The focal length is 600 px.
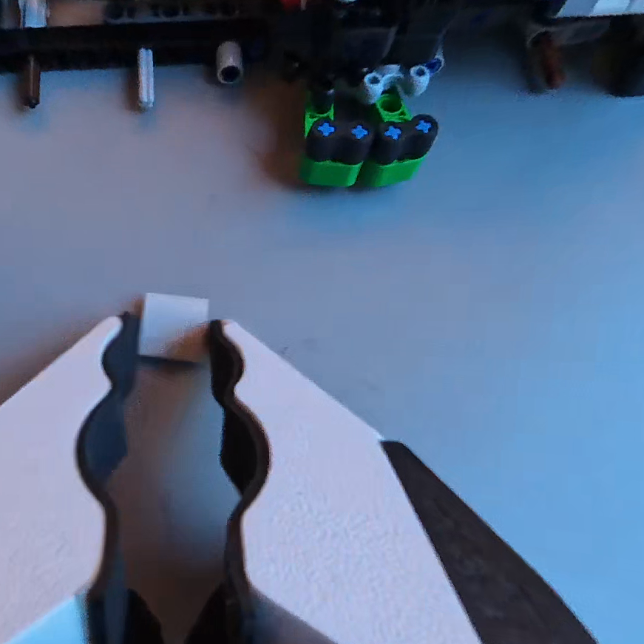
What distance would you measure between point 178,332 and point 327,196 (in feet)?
0.19

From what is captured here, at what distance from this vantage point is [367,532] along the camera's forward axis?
0.262ft

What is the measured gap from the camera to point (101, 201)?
6.28 inches

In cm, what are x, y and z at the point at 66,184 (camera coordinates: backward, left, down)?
(-15.9, 7.1, -3.8)

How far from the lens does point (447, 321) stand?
0.553 ft

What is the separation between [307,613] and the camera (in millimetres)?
67

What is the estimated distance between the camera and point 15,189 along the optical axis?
6.11 inches

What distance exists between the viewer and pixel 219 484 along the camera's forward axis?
14.1 centimetres

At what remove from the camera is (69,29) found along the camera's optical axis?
0.17 m

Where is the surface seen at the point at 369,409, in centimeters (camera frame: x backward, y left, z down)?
(-15.6, -1.0, 2.3)

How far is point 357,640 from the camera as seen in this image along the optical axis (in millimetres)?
65

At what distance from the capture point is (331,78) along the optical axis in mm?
166

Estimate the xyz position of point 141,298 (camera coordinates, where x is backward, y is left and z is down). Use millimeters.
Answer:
(-153, 48, -6)
